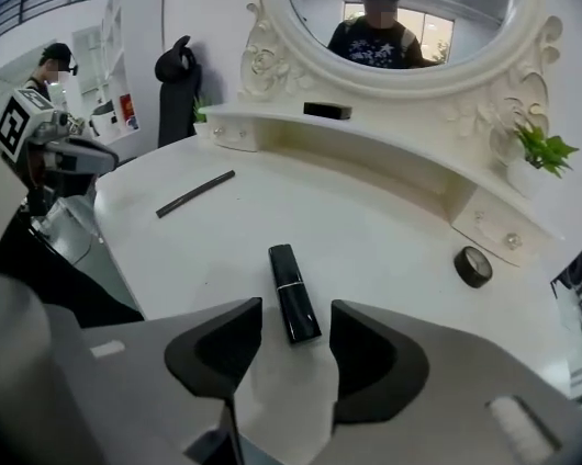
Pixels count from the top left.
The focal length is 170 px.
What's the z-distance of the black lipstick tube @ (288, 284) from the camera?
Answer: Roughly 11.6 cm
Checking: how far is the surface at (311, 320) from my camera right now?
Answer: Roughly 10.1 cm
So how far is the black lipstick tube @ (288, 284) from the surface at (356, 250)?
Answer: Roughly 8.3 cm
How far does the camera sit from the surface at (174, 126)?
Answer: Roughly 55.1 cm
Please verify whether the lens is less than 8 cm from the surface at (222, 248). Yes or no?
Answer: No
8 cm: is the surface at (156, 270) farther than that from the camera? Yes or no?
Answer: Yes
